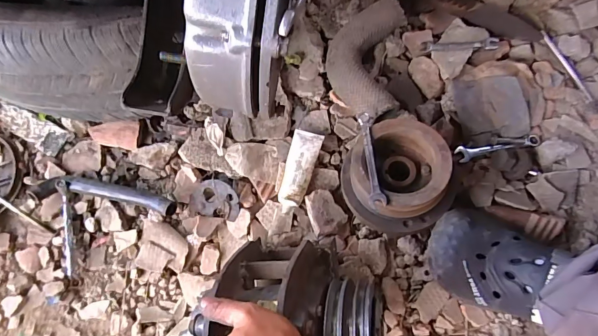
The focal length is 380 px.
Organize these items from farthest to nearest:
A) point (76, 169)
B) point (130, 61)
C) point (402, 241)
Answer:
point (76, 169)
point (402, 241)
point (130, 61)

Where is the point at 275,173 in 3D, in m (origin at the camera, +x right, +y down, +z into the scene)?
(-0.036, 0.008, 0.578)

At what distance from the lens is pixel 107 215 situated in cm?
57.5

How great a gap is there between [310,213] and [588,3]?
1.939 feet

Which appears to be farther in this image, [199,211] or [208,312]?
[199,211]

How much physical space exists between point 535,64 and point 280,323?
573mm

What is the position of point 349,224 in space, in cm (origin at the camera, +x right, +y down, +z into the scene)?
(7.6, 8.4, 56.0)

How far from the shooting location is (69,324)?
0.554 meters

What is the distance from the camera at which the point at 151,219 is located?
0.573 meters

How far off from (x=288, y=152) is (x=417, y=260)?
0.246 metres

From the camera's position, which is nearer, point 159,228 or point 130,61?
point 130,61

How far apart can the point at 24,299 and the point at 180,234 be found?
0.755 feet

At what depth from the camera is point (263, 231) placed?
558 mm

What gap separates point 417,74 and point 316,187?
247 mm

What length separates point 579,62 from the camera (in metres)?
0.606

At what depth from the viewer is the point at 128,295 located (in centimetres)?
55.7

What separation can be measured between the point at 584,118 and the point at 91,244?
0.791m

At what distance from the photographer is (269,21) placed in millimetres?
239

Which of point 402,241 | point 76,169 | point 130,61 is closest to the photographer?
point 130,61

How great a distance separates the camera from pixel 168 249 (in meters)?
0.557

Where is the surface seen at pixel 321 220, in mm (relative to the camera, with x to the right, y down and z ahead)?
(33, 76, 544)

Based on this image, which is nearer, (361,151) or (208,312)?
(208,312)

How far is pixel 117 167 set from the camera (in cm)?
59.7
